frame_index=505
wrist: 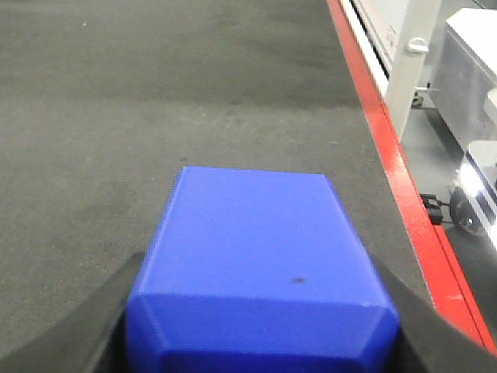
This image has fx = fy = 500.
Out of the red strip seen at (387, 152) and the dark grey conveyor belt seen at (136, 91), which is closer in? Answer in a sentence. For the red strip seen at (387, 152) versus the dark grey conveyor belt seen at (136, 91), closer to the camera is the red strip.
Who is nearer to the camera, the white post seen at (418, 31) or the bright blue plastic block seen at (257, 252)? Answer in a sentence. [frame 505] For the white post seen at (418, 31) versus the bright blue plastic block seen at (257, 252), closer to the camera is the bright blue plastic block.
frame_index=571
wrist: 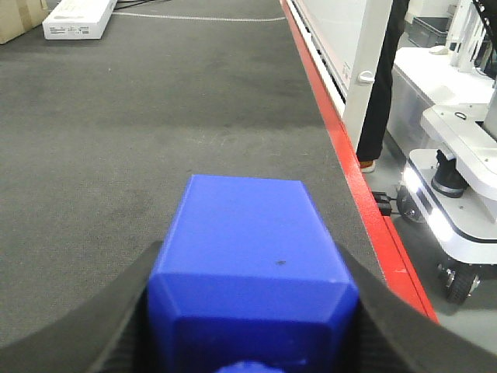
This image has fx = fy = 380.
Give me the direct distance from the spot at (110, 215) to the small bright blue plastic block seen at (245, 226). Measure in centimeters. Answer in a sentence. Taking depth into account, the spot at (110, 215) and the small bright blue plastic block seen at (245, 226) are 41.4 cm apart.
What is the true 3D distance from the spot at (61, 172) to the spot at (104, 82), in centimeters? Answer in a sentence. distance from the spot at (61, 172) to the spot at (104, 82) is roughly 33.2 cm
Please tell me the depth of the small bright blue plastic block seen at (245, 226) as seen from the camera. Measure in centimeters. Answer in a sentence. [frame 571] The picture puts the small bright blue plastic block seen at (245, 226) at a depth of 10.6 cm.
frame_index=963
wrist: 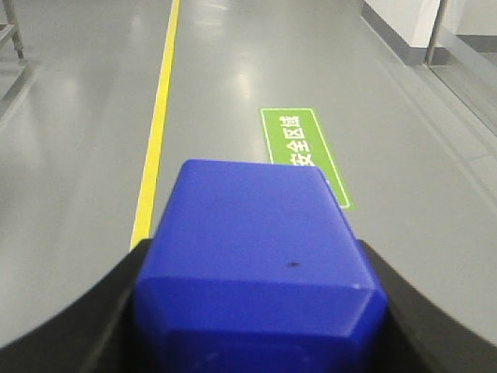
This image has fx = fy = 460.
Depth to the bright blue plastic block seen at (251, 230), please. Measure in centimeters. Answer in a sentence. From the lens, the bright blue plastic block seen at (251, 230) is about 10.6 cm away.
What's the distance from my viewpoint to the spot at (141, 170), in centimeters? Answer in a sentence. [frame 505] The camera sees the spot at (141, 170) at a depth of 54.6 cm.
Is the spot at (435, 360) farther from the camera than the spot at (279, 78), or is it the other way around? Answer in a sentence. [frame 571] Comparing the spot at (279, 78) and the spot at (435, 360), the more distant object is the spot at (279, 78).
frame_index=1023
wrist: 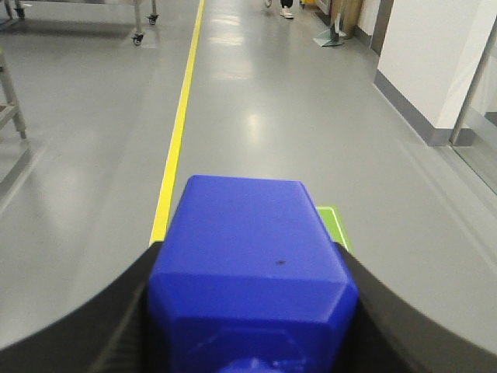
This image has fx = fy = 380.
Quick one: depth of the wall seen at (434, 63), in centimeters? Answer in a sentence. The range from the camera to the wall seen at (434, 63) is 216.2 cm.
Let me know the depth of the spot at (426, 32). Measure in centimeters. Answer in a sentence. The spot at (426, 32) lies at roughly 224.7 cm from the camera.
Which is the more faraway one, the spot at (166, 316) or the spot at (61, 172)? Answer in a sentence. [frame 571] Of the spot at (166, 316) and the spot at (61, 172), the one sitting further away is the spot at (61, 172).
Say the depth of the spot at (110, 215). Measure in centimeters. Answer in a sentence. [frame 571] The z-distance from the camera to the spot at (110, 215) is 48.1 cm.
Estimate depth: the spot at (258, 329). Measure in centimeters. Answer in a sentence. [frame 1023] The spot at (258, 329) has a depth from the camera of 7.9 cm.
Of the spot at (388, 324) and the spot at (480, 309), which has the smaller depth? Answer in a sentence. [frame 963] Comparing the spot at (388, 324) and the spot at (480, 309), the smaller distance from the camera belongs to the spot at (388, 324).
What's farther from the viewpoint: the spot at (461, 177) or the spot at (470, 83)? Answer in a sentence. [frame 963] Of the spot at (461, 177) and the spot at (470, 83), the one with the larger depth is the spot at (470, 83).
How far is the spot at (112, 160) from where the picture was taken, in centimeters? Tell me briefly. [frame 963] The depth of the spot at (112, 160) is 185.4 cm.
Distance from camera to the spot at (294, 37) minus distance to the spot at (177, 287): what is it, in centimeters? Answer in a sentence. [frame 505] Subtracting the depth of the spot at (177, 287) from that of the spot at (294, 37) gives 79.0 cm.
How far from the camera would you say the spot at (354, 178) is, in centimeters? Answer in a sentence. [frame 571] The camera sees the spot at (354, 178) at a depth of 56.3 cm.
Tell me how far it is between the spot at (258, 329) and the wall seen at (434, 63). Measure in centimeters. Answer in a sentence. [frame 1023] The distance separating the spot at (258, 329) and the wall seen at (434, 63) is roughly 241.7 cm.
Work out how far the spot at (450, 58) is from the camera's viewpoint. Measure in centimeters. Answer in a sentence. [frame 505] The estimated depth of the spot at (450, 58) from the camera is 197.2 cm.
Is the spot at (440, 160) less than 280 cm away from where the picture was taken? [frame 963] Yes
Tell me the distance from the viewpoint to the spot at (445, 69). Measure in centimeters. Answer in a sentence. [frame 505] Seen from the camera, the spot at (445, 69) lies at a depth of 201.8 cm.
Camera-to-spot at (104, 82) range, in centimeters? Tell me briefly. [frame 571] The depth of the spot at (104, 82) is 81.8 cm.
